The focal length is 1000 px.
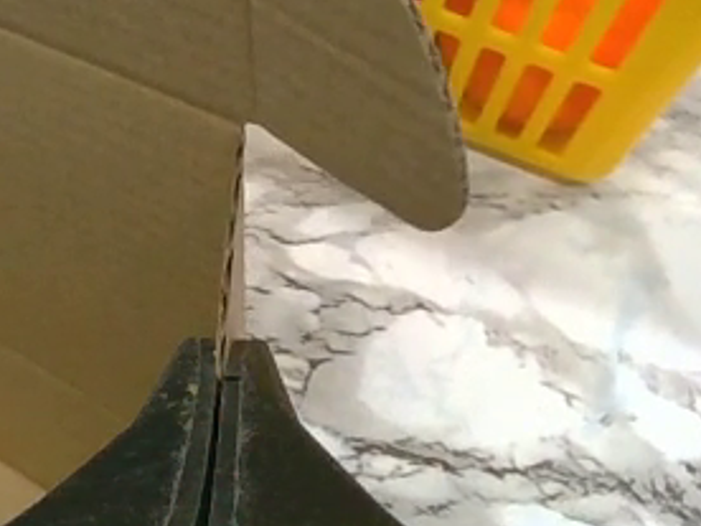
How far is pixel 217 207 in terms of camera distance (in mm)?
158

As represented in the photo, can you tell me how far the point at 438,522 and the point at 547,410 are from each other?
1.94 inches

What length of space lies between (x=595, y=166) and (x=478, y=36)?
0.06 m

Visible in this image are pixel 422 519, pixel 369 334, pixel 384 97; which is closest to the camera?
pixel 384 97

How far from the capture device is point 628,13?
0.27 meters

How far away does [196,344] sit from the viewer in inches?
5.53

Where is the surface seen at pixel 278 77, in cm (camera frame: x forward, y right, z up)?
(13.4, -1.0, 2.5)

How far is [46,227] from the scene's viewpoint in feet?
0.62

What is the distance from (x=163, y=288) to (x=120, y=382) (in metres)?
0.04

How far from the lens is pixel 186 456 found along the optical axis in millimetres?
99

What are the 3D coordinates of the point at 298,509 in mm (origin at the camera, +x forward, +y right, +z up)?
(86, -5, -21)

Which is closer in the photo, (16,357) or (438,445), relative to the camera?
(16,357)

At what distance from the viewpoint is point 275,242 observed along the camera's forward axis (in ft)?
1.08

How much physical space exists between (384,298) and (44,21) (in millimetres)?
187

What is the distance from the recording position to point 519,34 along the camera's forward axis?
0.29m

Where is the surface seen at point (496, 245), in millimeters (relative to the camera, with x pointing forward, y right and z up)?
(335, 48, 6)

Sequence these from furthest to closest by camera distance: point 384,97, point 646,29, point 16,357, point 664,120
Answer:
point 664,120 → point 646,29 → point 16,357 → point 384,97

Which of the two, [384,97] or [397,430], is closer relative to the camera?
[384,97]

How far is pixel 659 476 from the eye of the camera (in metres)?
0.30

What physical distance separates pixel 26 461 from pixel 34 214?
3.97 inches

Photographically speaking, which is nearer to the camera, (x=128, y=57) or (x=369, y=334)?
(x=128, y=57)

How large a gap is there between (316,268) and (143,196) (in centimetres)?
16.1

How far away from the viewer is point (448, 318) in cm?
32.0
